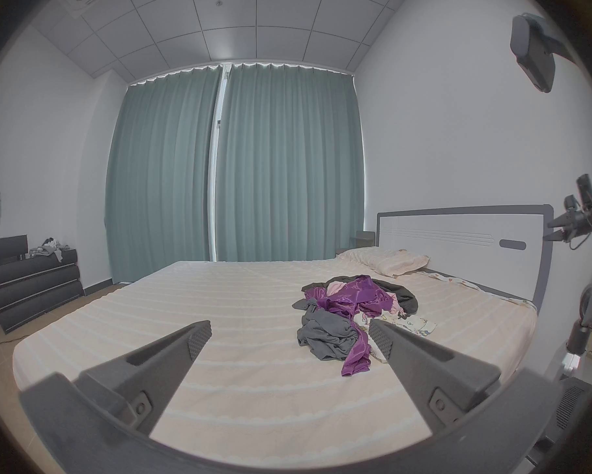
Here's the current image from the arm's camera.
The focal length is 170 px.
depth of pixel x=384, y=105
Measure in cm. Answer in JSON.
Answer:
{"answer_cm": 135.2}
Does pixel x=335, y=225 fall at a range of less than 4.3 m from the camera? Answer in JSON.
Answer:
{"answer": true}
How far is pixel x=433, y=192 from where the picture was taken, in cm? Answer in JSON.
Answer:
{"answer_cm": 99.1}
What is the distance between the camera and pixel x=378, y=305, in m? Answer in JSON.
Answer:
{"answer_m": 0.496}
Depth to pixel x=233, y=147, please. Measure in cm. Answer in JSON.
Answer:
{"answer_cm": 166.1}
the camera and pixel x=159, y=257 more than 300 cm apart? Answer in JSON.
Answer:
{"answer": false}
